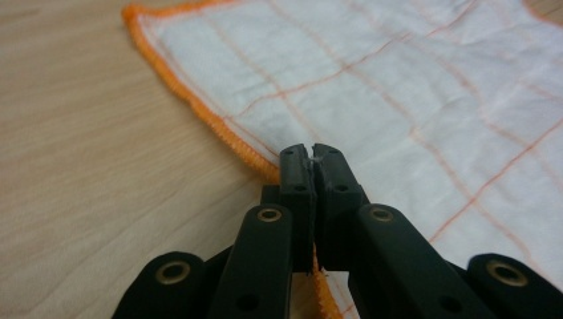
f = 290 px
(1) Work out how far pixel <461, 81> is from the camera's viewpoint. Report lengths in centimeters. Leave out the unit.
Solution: 16.7
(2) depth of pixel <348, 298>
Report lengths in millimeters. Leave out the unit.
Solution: 89
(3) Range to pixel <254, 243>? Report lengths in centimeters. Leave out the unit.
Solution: 6.2
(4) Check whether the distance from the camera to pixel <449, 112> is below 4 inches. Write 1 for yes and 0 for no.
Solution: 0
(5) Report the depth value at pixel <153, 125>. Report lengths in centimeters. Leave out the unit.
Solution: 13.6
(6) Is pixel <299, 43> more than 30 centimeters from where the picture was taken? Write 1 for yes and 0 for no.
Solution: 0
